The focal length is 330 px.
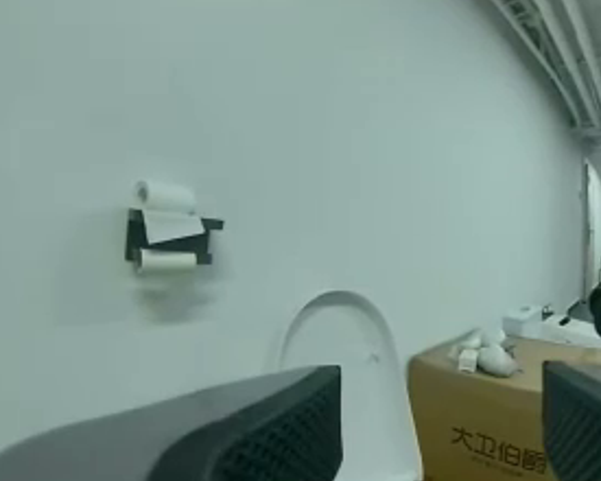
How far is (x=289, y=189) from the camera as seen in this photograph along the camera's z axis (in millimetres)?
886

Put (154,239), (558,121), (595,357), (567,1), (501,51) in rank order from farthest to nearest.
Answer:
(558,121)
(501,51)
(567,1)
(595,357)
(154,239)

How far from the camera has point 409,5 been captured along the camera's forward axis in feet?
3.56

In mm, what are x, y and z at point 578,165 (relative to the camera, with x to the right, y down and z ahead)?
(3267, -895, 2924)

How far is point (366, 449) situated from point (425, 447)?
0.53m

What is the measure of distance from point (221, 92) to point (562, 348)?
5.113 feet

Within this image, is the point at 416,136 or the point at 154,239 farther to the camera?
the point at 416,136

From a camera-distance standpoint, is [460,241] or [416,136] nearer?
[416,136]

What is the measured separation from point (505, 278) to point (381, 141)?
126.2 cm

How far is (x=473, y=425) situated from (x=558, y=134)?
9.456 ft

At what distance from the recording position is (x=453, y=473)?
98.5 cm

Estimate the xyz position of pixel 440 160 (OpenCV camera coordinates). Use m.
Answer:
(0.560, -0.332, 1.251)

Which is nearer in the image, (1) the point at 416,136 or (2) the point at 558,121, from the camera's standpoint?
(1) the point at 416,136

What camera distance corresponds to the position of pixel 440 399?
1.05 meters

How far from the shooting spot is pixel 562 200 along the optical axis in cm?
247.1

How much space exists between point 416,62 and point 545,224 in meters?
1.88

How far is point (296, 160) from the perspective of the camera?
0.89m

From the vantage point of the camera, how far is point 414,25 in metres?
1.11

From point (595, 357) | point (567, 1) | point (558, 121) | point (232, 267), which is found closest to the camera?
point (232, 267)

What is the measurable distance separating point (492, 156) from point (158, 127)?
62.25 inches

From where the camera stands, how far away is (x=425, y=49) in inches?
45.56

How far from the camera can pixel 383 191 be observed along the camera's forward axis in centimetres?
107.5

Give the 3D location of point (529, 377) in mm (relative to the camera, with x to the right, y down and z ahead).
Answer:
(713, 492, 882)
